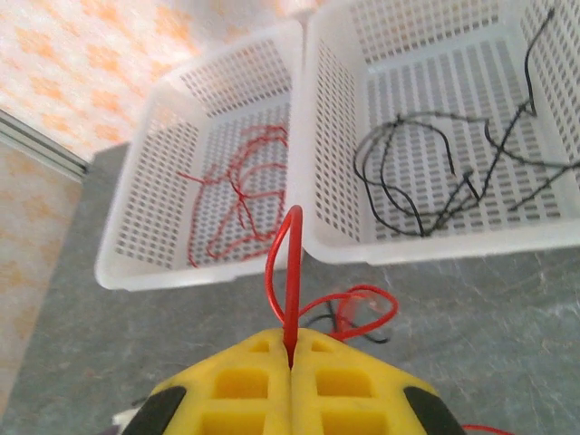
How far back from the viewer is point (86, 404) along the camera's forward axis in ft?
1.561

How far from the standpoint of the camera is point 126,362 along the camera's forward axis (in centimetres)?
47.6

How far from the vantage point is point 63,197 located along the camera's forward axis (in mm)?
761

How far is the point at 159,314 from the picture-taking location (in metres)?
0.485

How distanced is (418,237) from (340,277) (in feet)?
0.308

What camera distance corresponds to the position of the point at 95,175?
2.357ft

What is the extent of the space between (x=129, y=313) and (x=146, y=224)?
5.56 inches

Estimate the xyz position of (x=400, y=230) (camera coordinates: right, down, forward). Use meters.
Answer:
(0.112, 0.017, 0.374)

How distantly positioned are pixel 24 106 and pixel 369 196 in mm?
653

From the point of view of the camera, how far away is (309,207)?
32.6 centimetres

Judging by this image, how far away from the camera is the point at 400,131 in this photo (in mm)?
432

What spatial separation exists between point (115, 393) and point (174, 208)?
10.16 inches

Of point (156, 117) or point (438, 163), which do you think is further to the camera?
point (156, 117)

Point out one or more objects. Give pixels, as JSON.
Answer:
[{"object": "red cable", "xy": [291, 264]}]

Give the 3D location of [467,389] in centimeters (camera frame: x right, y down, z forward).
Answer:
(14.8, 14.9, 30.0)

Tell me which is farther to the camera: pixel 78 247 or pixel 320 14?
pixel 78 247

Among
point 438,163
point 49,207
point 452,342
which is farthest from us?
point 49,207

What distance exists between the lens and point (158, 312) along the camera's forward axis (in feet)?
1.604
